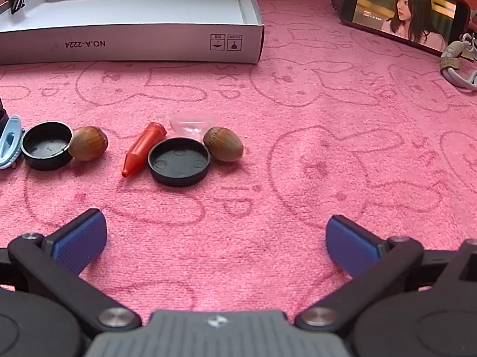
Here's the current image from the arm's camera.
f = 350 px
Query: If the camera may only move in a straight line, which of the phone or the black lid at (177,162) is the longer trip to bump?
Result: the phone
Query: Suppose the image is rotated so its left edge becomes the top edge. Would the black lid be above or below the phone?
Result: above
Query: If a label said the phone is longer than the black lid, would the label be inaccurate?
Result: no
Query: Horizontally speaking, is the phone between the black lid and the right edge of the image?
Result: yes
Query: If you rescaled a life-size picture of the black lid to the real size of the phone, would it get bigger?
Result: yes
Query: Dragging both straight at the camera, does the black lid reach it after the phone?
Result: no
